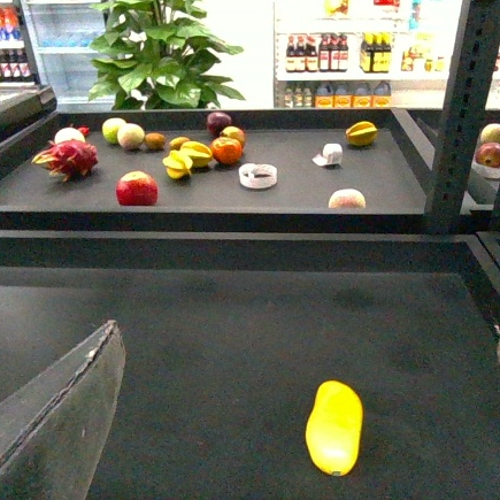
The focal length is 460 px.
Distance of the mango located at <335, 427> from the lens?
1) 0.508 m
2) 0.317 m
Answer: 1) 0.508 m
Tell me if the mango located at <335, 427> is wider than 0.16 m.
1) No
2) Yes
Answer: 1) No
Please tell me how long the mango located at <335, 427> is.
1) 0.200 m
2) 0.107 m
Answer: 2) 0.107 m
